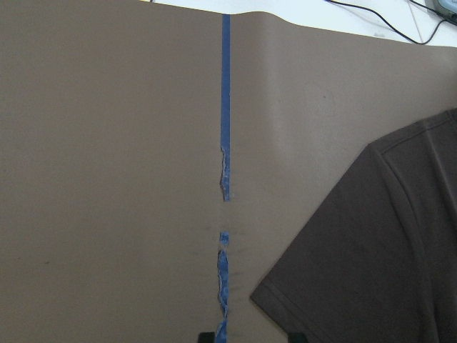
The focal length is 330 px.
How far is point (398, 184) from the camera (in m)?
0.36
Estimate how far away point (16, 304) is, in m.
0.25
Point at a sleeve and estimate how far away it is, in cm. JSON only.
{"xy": [348, 282], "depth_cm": 30.6}
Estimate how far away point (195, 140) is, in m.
0.34
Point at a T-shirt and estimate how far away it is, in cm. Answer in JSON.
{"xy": [367, 274], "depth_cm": 31.2}
